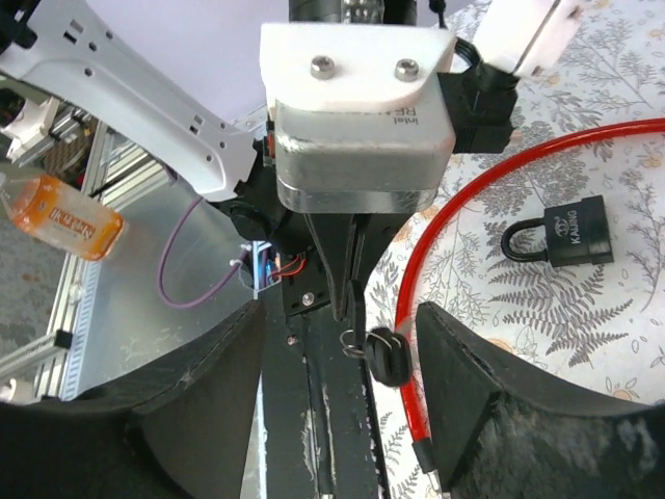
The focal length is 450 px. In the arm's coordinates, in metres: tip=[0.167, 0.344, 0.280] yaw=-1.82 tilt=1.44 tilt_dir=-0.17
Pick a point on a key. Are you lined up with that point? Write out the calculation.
Key: pixel (384, 356)
Where the gripper would land if lowered straight down: (513, 432)
Error right in the image ~ -0.019 m
Error up in the image ~ 0.010 m
Image right, in the arm's axes = (cos(yaw), sin(yaw)) = (cos(-1.82), sin(-1.82)) = (-0.247, -0.969)
Image up, in the arm's axes = (-sin(yaw), cos(yaw)) = (0.969, -0.247)
Move = error right * image right + error up * image up = -0.019 * (-0.247, -0.969) + 0.010 * (0.969, -0.247) = (0.014, 0.016) m
New position = tip + move = (0.167, 0.344) + (0.014, 0.016) = (0.181, 0.360) m
Distance to move = sqrt(0.014**2 + 0.016**2) = 0.021 m
Lined up (within 0.02 m)? 0.021 >= 0.02, so no
